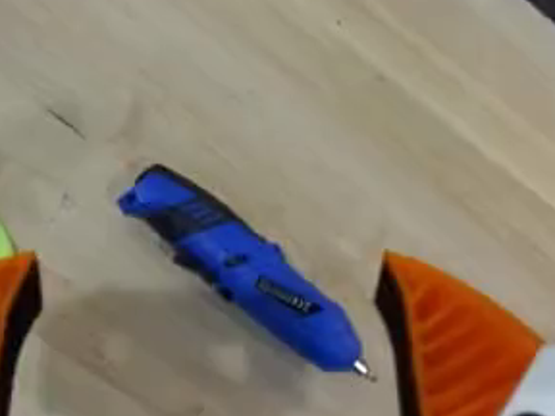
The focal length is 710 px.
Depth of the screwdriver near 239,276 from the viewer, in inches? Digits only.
19
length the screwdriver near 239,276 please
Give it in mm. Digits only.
203
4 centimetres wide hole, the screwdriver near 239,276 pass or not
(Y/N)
N
